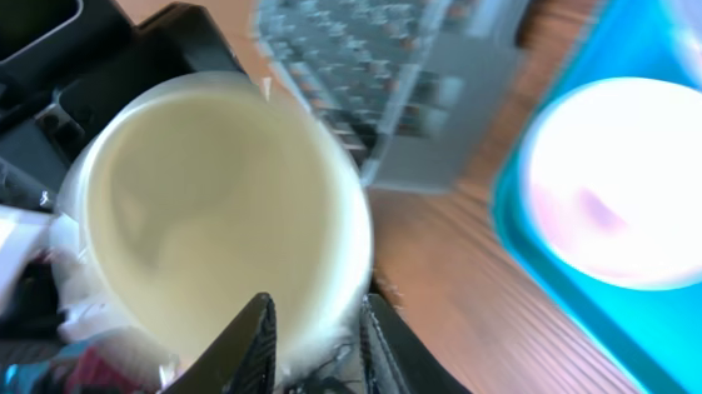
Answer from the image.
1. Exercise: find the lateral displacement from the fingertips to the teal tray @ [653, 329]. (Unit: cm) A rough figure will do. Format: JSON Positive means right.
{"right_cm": 22}
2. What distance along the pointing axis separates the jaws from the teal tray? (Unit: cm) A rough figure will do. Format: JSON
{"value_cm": 12}
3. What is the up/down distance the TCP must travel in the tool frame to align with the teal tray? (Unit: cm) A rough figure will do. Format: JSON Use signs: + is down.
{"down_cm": 13}
